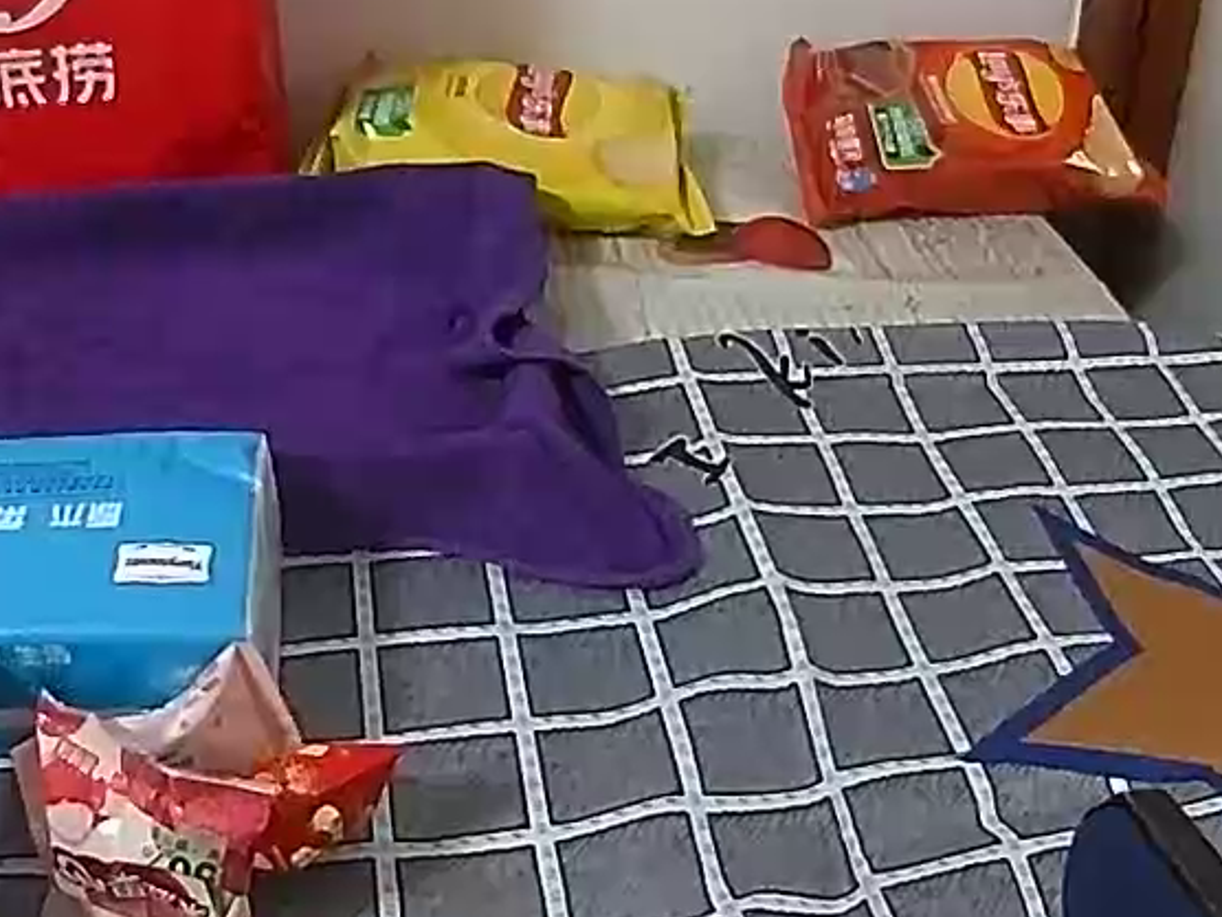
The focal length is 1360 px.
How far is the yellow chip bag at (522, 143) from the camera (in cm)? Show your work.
Physical size: about 16.7 cm
Edge pixels: (333, 120), (686, 163)
Size in pixels = sqrt((686 - 333)^2 + (163 - 120)^2) = 356 px
Distance from the camera = focal length * physical size / size in pixels = 1360 * 16.7 / 356 = 63.8 cm
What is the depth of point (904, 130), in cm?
64.8
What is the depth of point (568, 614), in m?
0.422
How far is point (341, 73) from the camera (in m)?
0.699
